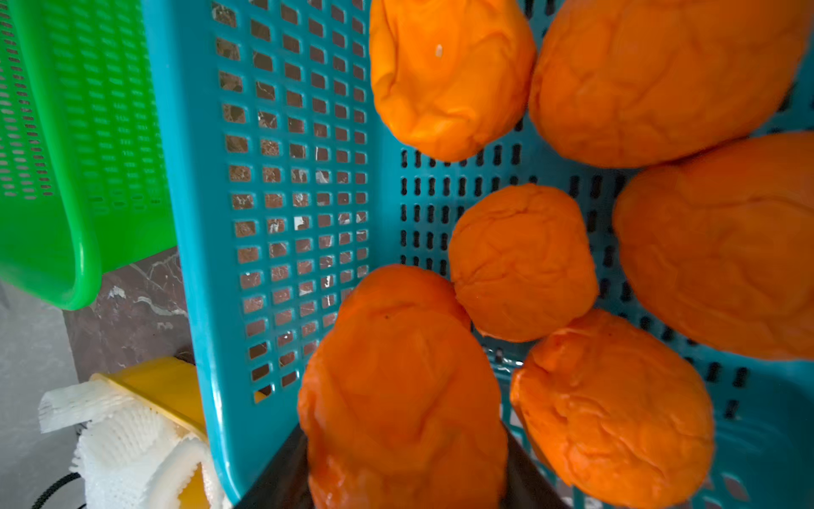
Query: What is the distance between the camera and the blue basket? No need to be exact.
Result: About 15 cm.
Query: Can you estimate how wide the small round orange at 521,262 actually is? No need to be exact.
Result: Roughly 5 cm.
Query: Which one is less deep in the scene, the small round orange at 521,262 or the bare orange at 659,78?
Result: Looks like the bare orange.
